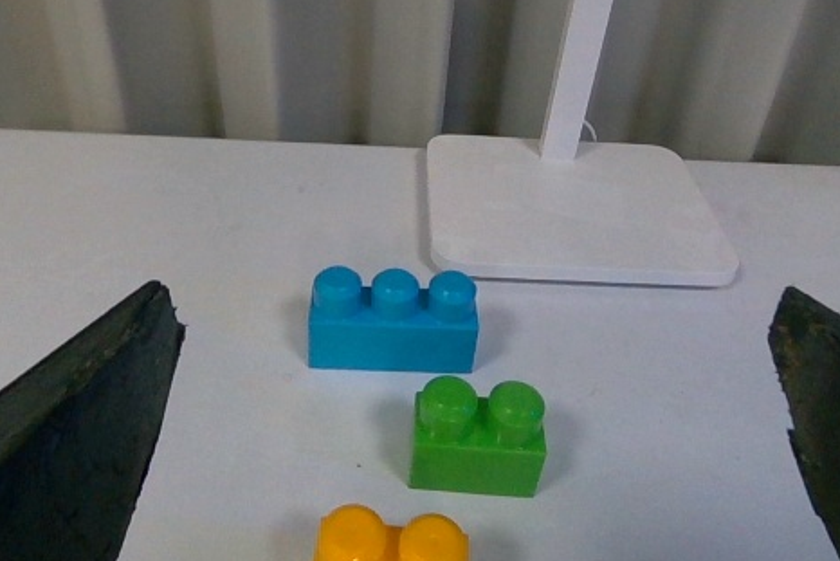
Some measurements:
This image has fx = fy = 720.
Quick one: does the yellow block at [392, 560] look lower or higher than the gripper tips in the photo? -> lower
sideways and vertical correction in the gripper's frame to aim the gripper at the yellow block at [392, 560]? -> 1.3 cm left / 20.8 cm down
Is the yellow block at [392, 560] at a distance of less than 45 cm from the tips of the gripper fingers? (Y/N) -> Y
